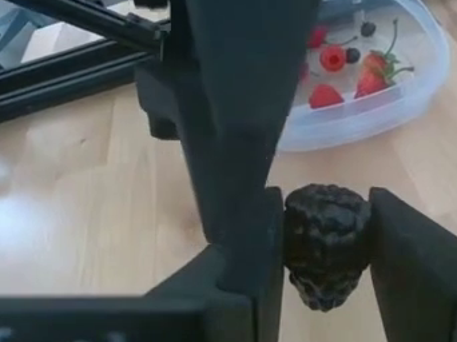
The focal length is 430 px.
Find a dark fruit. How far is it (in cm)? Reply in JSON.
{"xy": [329, 211], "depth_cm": 9.2}
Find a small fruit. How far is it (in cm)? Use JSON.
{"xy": [332, 58], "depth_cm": 41.3}
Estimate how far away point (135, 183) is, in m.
0.363
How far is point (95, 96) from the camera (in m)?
0.464
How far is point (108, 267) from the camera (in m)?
0.312
